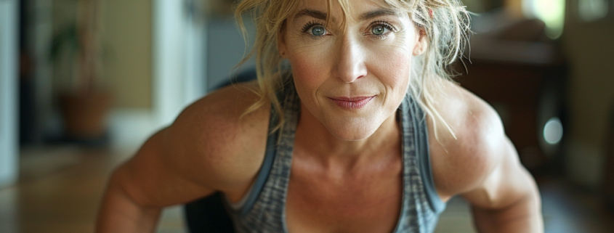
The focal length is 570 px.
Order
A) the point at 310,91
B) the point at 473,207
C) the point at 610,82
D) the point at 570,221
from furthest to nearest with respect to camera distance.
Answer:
the point at 610,82 → the point at 570,221 → the point at 473,207 → the point at 310,91

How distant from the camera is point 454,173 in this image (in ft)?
3.26

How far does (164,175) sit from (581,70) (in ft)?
7.40

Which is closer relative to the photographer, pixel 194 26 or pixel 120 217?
pixel 120 217

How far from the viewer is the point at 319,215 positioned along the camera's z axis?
1.06m

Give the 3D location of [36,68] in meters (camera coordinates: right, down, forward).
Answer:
(-1.60, -0.28, 3.37)

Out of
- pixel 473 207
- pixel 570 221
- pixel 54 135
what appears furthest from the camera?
pixel 54 135

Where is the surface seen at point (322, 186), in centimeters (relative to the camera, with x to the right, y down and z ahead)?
(3, 13, 104)

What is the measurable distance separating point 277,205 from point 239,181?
9cm

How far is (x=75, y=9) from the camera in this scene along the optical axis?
379 centimetres

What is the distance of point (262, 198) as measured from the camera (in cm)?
102

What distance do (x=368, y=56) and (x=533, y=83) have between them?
7.25 feet

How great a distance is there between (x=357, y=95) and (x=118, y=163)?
2.37 m

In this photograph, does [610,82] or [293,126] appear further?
[610,82]

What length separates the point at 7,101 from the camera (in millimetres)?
2320

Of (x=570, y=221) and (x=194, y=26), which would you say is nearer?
(x=570, y=221)

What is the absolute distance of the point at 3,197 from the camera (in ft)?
6.91

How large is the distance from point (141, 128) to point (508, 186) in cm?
342

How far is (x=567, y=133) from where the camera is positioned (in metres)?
2.73

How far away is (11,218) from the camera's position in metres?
1.83

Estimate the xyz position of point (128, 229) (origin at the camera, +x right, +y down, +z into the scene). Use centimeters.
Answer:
(-33, 21, 107)

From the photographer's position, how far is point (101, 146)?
11.7 feet

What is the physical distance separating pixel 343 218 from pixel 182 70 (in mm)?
3877
